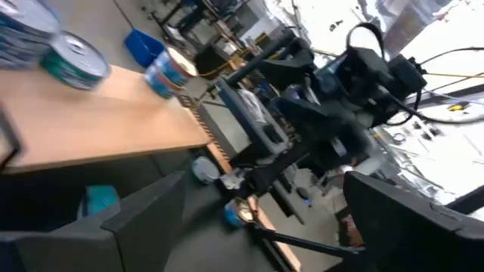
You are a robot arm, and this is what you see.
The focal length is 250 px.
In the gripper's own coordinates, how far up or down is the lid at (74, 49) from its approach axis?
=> 5.7 cm up
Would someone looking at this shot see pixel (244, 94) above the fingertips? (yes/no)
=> yes
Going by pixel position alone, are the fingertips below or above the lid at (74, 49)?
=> below
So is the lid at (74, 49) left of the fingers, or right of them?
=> left
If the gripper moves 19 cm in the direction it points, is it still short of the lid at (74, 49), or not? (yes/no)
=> yes
